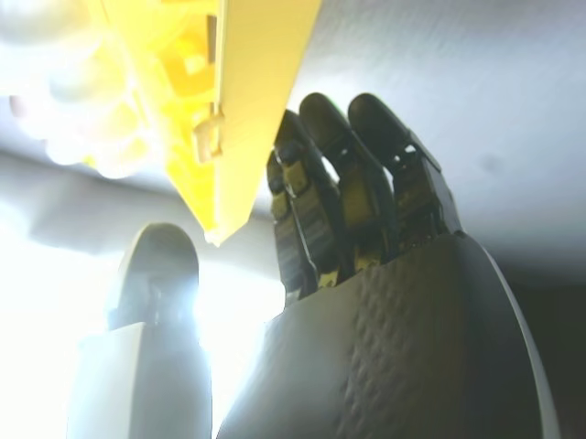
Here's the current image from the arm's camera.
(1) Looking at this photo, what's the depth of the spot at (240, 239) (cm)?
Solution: About 48.1 centimetres.
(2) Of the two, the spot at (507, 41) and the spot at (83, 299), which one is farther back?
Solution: The spot at (83, 299).
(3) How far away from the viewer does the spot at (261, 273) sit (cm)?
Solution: About 46.8 centimetres.
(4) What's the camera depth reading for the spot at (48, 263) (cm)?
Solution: About 43.6 centimetres.
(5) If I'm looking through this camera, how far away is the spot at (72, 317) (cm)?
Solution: About 42.8 centimetres.
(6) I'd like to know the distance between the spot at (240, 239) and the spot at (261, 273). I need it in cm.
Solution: About 6.6 centimetres.
